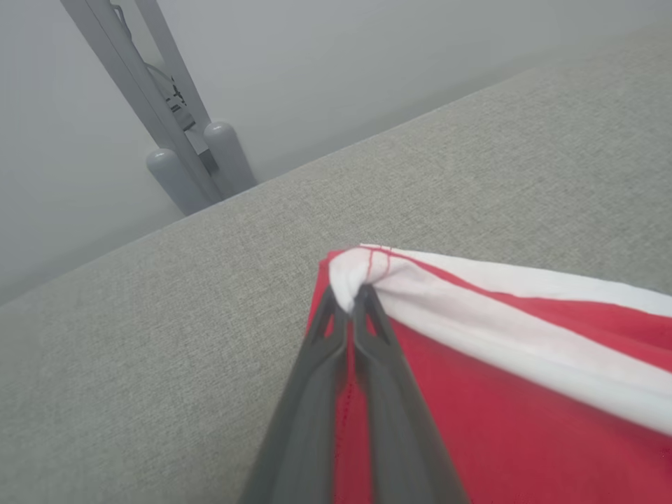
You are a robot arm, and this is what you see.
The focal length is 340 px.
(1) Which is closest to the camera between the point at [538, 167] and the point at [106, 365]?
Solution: The point at [106, 365]
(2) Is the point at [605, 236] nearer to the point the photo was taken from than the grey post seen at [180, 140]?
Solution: Yes
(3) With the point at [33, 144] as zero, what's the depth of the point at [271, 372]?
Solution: Approximately -203 millimetres
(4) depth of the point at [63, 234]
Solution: Approximately 468 millimetres
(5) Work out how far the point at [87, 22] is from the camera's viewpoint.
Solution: Approximately 305 millimetres
